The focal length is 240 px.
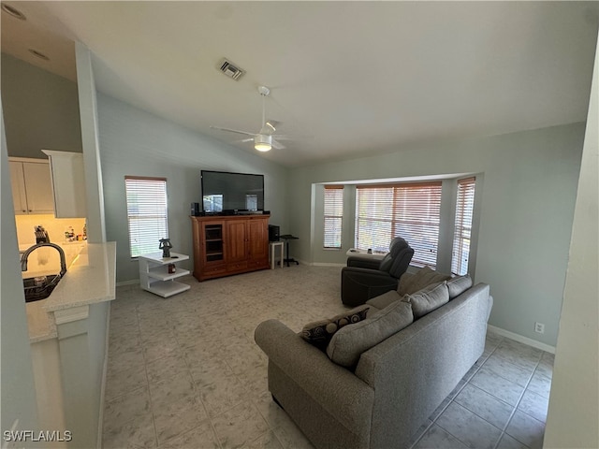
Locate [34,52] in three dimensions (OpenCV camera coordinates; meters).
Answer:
(-3.48, -2.25, 3.18)

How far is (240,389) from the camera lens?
211 cm

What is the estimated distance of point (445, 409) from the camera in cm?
194

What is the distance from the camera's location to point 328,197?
589 centimetres

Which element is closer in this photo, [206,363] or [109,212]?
[206,363]

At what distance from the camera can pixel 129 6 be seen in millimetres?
2055

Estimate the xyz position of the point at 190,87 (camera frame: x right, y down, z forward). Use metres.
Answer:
(-1.45, -1.82, 3.21)

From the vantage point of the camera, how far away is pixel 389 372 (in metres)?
1.33

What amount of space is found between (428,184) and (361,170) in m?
1.21

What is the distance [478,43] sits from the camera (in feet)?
5.73

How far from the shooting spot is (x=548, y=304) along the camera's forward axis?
8.54ft

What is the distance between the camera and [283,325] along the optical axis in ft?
5.83

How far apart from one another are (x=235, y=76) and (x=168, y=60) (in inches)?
29.9

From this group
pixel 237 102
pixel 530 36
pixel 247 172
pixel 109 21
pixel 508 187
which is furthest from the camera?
pixel 247 172

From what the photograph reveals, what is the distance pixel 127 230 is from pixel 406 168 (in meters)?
5.04

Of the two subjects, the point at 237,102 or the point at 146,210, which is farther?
the point at 146,210

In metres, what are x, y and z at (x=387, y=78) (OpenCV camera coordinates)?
(0.84, -1.38, 2.29)

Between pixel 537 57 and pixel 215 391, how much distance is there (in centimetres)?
364

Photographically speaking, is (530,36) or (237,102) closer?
(530,36)

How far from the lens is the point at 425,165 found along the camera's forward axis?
3.67 metres

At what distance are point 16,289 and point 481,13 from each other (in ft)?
8.62

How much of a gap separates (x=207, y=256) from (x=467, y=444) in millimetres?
4432

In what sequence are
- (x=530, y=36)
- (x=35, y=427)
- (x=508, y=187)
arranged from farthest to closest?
(x=508, y=187), (x=530, y=36), (x=35, y=427)
